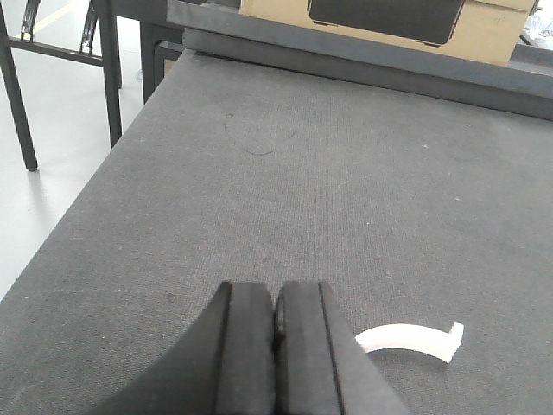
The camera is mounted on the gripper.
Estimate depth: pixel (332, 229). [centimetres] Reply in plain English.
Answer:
Somewhere near 47.5 centimeters.
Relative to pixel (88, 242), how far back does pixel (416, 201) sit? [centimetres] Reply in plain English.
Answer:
About 12.1 centimeters further away.
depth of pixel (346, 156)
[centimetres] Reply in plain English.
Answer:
It's roughly 59.7 centimeters from the lens.
